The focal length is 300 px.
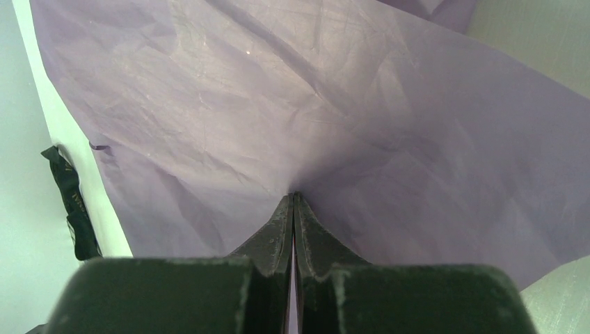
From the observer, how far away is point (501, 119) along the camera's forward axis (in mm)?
87

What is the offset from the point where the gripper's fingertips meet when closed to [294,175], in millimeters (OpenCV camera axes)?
(0, -13, -9)

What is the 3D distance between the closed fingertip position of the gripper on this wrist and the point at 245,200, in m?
0.029

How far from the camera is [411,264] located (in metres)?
0.122

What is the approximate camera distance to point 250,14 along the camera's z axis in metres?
0.133

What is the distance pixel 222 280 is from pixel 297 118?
0.106 m

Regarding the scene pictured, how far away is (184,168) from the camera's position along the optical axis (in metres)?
0.173

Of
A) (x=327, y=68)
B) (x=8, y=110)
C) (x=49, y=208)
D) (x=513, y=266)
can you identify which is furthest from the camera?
(x=49, y=208)

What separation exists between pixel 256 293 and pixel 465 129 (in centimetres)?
8.7

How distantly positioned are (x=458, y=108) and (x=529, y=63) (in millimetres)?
21

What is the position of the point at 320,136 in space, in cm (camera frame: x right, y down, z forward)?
(1.0, -1.3, 12.8)

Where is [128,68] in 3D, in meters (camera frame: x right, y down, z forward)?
(-0.104, -0.060, 0.182)

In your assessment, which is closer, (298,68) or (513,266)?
(513,266)

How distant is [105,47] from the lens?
0.619 ft

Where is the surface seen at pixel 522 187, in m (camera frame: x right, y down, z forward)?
(0.067, 0.006, 0.089)

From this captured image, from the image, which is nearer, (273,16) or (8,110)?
(273,16)

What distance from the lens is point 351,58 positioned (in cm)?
11.2

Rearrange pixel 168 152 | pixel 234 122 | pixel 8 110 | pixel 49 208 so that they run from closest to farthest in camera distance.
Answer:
pixel 234 122 → pixel 168 152 → pixel 8 110 → pixel 49 208

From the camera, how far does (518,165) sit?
88mm

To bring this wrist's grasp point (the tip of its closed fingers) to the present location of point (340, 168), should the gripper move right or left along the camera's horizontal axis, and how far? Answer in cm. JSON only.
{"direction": "right", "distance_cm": 2.0}

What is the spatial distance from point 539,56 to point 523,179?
0.034 m

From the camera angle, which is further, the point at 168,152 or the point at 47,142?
the point at 47,142

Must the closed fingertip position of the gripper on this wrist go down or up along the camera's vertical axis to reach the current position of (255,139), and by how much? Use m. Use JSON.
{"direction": "up", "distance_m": 0.031}

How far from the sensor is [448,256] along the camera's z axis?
4.34 inches

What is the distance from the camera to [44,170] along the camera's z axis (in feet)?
2.042

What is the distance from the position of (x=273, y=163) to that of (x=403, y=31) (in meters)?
0.079
